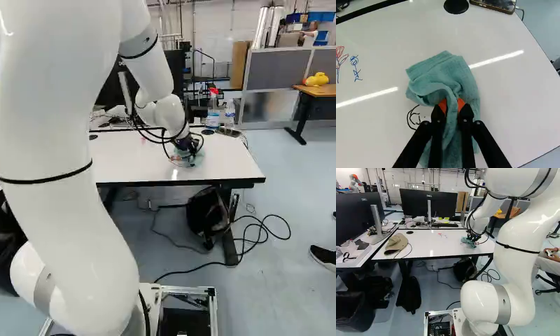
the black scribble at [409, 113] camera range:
20.8 cm
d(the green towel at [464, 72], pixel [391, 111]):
20.5 cm
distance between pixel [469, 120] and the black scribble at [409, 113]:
15.8 cm
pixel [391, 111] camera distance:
21.0 cm
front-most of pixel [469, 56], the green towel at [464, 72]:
The green towel at [464, 72]
